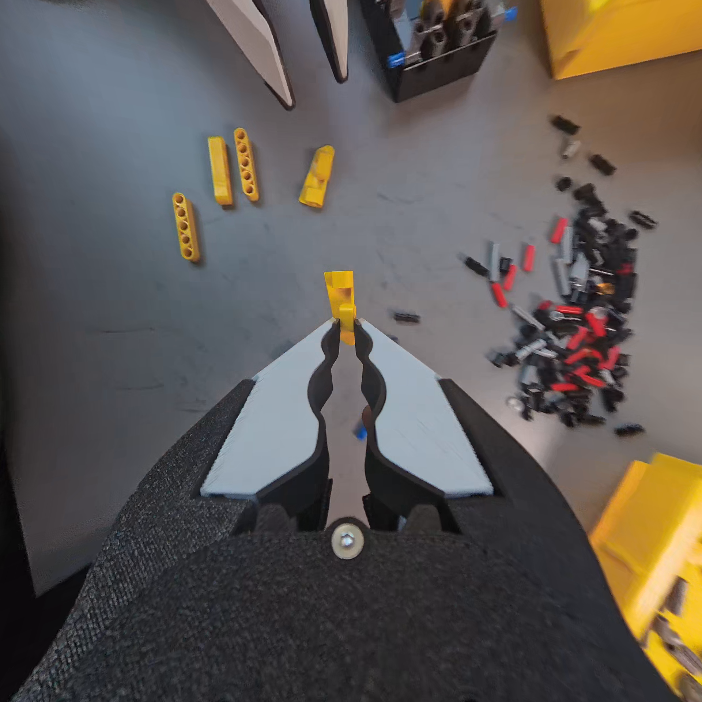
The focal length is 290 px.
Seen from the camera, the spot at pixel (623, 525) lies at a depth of 17 cm.
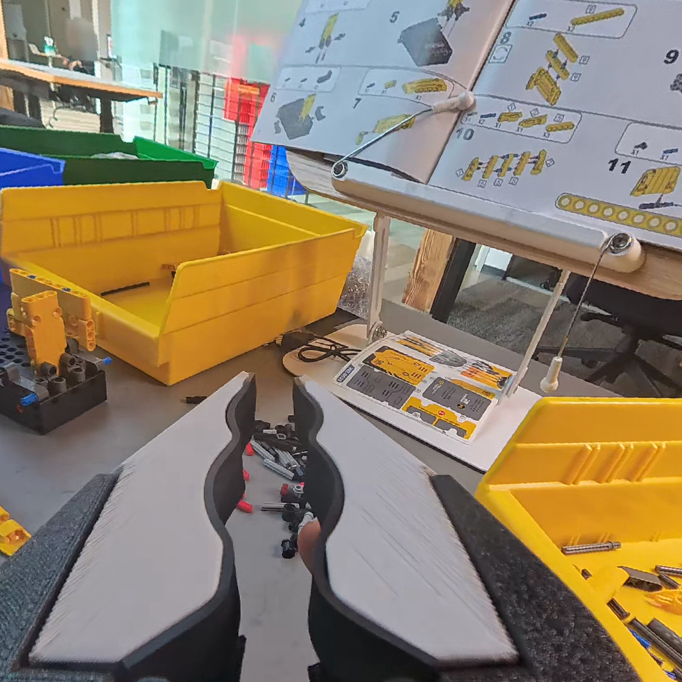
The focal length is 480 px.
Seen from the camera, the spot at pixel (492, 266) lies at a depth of 402 cm.
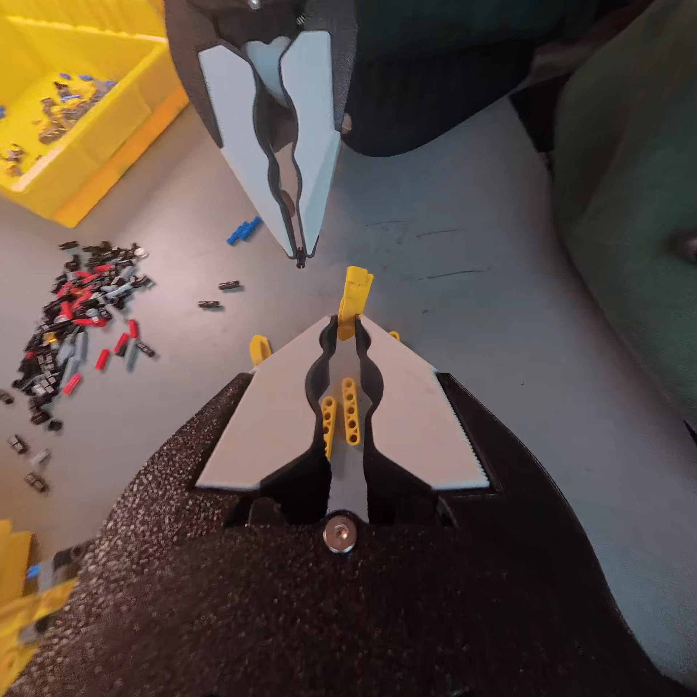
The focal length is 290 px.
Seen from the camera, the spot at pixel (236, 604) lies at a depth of 4 cm.
